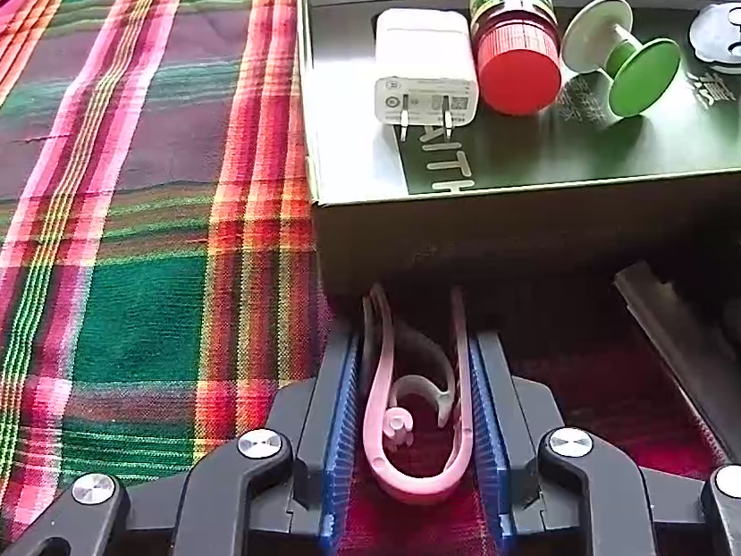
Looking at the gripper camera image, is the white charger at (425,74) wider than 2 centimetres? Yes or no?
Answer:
yes
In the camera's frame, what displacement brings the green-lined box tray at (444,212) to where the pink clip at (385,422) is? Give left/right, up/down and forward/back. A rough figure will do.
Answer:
left: 1 centimetre, down: 4 centimetres, back: 1 centimetre
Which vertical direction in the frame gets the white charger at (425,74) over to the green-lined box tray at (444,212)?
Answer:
down
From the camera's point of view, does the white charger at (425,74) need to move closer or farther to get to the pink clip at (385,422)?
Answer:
closer
